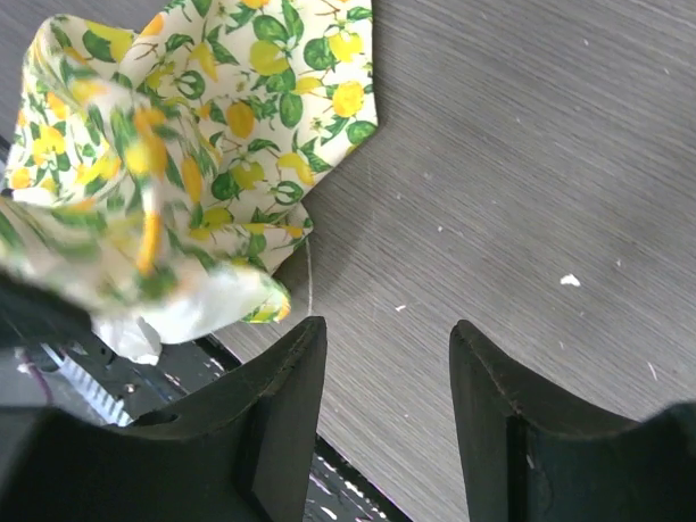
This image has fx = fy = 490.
- Tell me which of the spot at pixel column 233, row 182 and the spot at pixel column 465, row 116 sits nearer to the lens.
- the spot at pixel column 465, row 116
- How far do you reckon the spot at pixel column 7, row 390 is from the spot at pixel column 525, row 230, in inches? A rough figure will do.
- 21 inches
- I'd like the distance from the camera to the spot at pixel column 362, row 412. (Unit: inches) A rough figure will do.
- 13 inches
- I'd like to know which is nearer the camera: the spot at pixel column 7, row 390 or the spot at pixel column 259, row 198.
- the spot at pixel column 259, row 198
- What depth would a depth sensor at the camera report for the spot at pixel column 366, row 48, in inches? A rough figure will do.
- 12 inches
